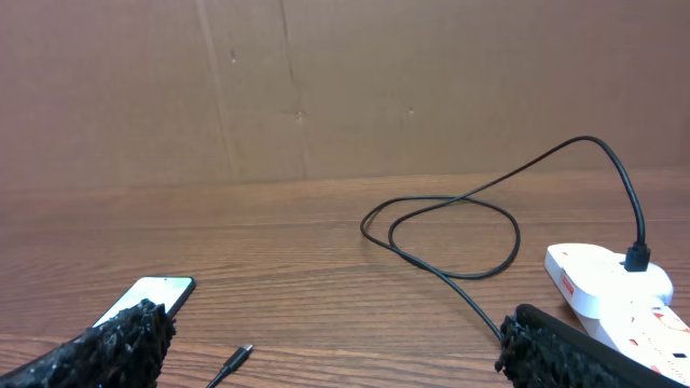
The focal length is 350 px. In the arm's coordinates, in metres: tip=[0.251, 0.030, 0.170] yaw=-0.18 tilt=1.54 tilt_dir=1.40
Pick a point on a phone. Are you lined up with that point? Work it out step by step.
Phone: at (166, 290)
Spot straight below the gripper: below the image
Gap right in the image: about -0.217 m
Gap up in the image: about 0.229 m
Image right, in the arm's axes = (cos(yaw), sin(yaw)) = (cos(-0.18), sin(-0.18)) = (0.984, -0.179)
Image up, in the arm's axes = (-sin(yaw), cos(yaw)) = (0.179, 0.984)
Move = gap right * image right + gap up * image up = -0.217 * (0.984, -0.179) + 0.229 * (0.179, 0.984) = (-0.173, 0.264) m
New position = tip + move = (0.251, 0.030) + (-0.173, 0.264) = (0.078, 0.294) m
Distance to move = sqrt((-0.173)^2 + 0.264^2) = 0.316 m
Lined up (within 0.02 m)? 0.316 >= 0.02, so no
